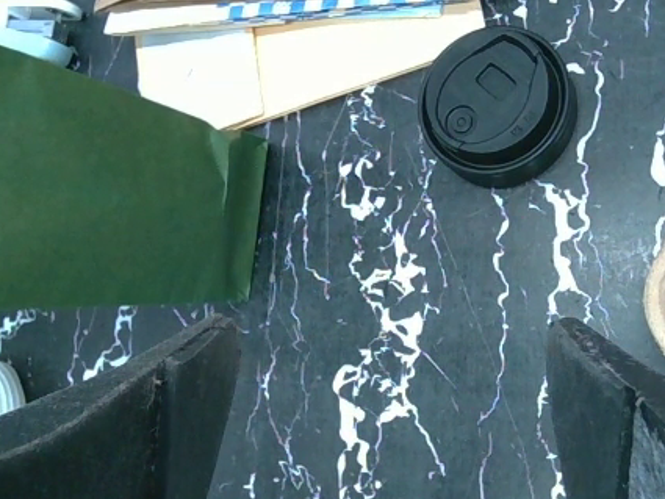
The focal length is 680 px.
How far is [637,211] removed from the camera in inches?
14.04

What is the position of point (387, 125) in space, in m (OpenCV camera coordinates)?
(0.036, -0.080, 0.437)

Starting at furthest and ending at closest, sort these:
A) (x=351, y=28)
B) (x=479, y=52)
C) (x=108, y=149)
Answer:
(x=351, y=28) → (x=479, y=52) → (x=108, y=149)

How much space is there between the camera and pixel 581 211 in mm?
371

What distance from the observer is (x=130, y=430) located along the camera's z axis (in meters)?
0.100

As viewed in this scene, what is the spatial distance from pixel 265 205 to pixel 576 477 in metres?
0.375

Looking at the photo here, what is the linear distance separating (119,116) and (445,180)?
0.186 meters

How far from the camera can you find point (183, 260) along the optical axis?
1.323 ft

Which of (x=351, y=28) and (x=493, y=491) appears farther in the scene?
(x=351, y=28)

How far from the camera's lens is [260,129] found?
19.08 inches

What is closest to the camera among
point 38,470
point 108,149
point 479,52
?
point 38,470

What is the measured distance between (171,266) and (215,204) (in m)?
0.046

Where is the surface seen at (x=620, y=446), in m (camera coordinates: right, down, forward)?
(0.041, 0.028, 0.092)

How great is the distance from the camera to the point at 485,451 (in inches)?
15.04

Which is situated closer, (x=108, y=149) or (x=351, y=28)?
(x=108, y=149)

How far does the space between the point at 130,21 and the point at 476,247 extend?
1.006 ft

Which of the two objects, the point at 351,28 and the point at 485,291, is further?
the point at 351,28

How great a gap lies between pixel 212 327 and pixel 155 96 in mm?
425

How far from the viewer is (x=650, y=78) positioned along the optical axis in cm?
36.1

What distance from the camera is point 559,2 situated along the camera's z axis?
0.392 m

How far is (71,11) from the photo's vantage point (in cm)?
56.8

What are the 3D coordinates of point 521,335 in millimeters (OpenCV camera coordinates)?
(109, 49, 380)

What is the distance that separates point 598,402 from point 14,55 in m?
0.286
